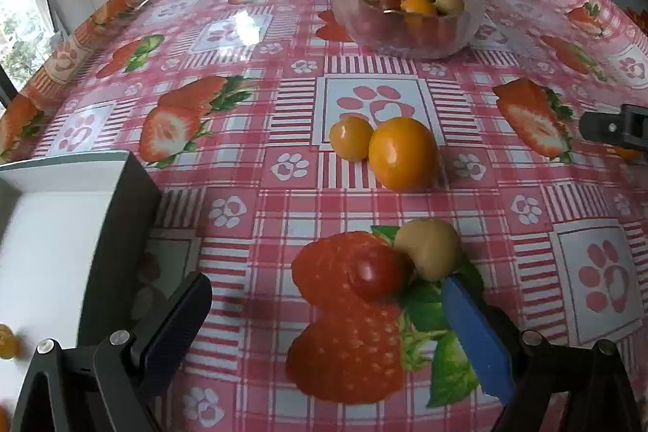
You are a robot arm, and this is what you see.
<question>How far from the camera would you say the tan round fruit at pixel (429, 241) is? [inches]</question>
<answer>The distance between the lens and the tan round fruit at pixel (429, 241) is 4.2 inches.</answer>
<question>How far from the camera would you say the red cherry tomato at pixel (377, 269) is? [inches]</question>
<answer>The distance between the lens and the red cherry tomato at pixel (377, 269) is 4.1 inches.</answer>
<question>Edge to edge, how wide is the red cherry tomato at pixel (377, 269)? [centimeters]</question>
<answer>In reality, the red cherry tomato at pixel (377, 269) is 2.2 centimeters wide.</answer>
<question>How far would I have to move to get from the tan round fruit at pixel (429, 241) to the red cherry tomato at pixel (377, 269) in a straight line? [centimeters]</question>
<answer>The distance of the tan round fruit at pixel (429, 241) from the red cherry tomato at pixel (377, 269) is about 2.2 centimeters.</answer>
